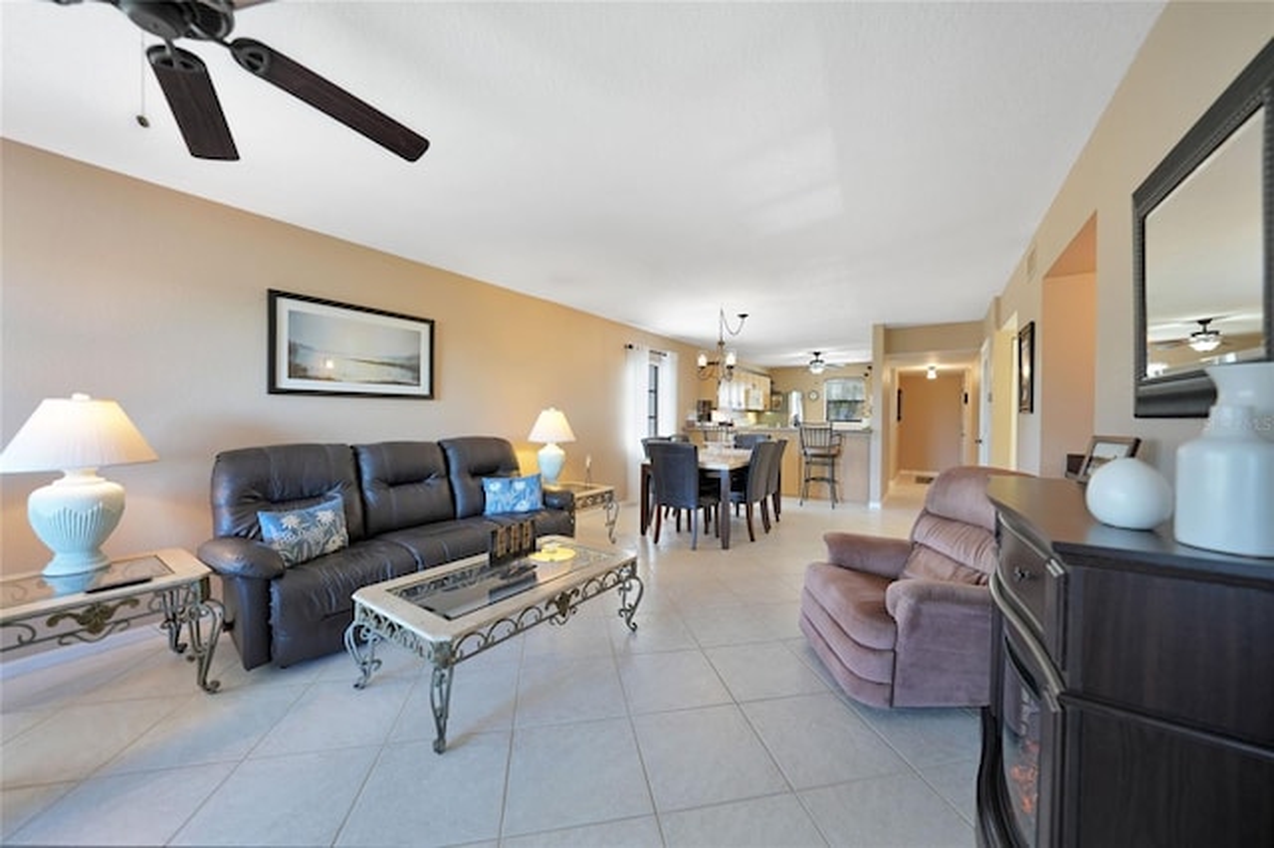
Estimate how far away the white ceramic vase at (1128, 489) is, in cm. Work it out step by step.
Endpoints: (1085, 494), (1172, 494)
Real span ≈ 16.2 cm
Span in the image = 1172 − 1085 = 87 px
Focal length ≈ 460 px
Depth = focal length × real span / span in the image = 460 × 16.2 / 87 = 85.7 cm
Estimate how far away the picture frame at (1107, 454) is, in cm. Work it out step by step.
Endpoints: (1076, 474), (1141, 441)
Real span ≈ 23.7 cm
Span in the image = √((1141 − 1076)² + (474 − 441)²) = 73 px
Depth = focal length × real span / span in the image = 460 × 23.7 / 73 = 149.3 cm
